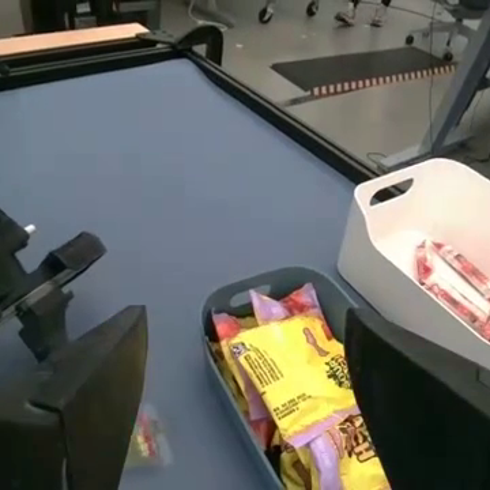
finger alignment to the teal container located at (296, 381): right by 4.0 centimetres, down by 11.0 centimetres
remaining stroke from the gripper tips to the teal container located at (296, 381): 12.0 centimetres
